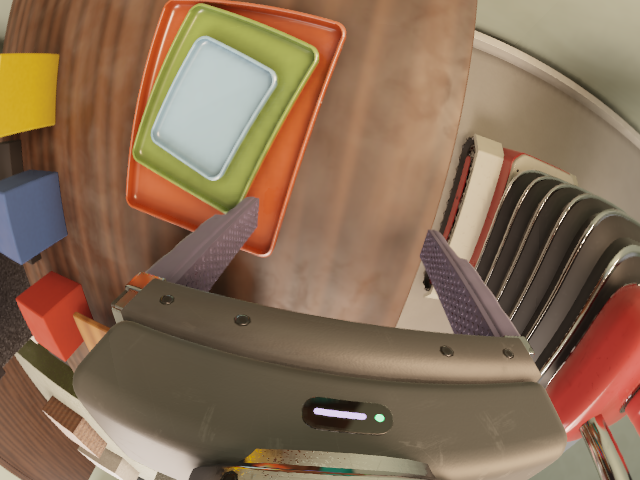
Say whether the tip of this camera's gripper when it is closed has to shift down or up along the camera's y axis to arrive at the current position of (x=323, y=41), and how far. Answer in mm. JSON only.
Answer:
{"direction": "up", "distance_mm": 139}

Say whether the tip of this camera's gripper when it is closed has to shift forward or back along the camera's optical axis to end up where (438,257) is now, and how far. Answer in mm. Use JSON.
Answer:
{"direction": "back", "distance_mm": 37}

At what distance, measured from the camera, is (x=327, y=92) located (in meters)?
0.19

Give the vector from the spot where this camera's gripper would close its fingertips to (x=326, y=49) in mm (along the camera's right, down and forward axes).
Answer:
(-12, -133, -32)

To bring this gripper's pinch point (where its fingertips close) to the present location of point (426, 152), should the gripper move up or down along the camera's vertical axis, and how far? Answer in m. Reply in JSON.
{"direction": "up", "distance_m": 0.060}

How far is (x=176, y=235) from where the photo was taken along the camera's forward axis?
25.5cm

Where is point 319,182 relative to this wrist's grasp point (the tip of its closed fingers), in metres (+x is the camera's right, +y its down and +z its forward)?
(-0.017, -0.037, 0.015)

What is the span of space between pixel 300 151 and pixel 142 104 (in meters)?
0.15

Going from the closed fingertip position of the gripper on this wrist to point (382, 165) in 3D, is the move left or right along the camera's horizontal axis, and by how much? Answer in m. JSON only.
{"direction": "right", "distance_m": 0.033}

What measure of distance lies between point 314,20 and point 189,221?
0.20 metres

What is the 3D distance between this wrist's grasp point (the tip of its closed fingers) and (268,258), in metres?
0.09

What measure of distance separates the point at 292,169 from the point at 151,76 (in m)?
0.16

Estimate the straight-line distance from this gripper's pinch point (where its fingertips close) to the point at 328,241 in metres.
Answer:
0.04

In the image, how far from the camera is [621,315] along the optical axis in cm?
22.9

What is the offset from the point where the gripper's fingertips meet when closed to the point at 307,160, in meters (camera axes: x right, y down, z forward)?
(-0.027, -0.054, 0.008)

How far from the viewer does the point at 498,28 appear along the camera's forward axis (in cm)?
56.0

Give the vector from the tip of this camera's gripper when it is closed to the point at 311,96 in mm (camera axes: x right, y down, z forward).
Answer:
(-23, -99, -16)

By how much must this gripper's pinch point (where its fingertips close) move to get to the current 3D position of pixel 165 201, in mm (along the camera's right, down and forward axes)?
(-164, -28, 30)

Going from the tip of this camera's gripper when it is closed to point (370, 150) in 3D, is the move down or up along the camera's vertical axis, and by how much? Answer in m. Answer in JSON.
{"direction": "up", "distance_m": 0.061}

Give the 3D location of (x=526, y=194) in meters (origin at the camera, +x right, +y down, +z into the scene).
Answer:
(0.533, -0.117, 0.577)
